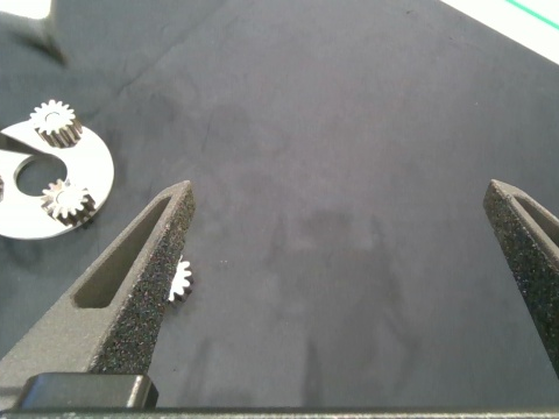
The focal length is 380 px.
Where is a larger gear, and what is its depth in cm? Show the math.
Position in the image: (57, 126)
Opposite edges: (43, 138), (71, 109)
Size in pixels = √((71 - 43)² + (138 - 109)²) = 40 px
Physical size ≈ 4.1 cm
Depth = focal length × physical size / size in pixels = 380 × 4.1 / 40 = 38.9 cm
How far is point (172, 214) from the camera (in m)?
0.107
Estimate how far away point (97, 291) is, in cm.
8.3
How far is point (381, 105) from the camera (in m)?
0.522
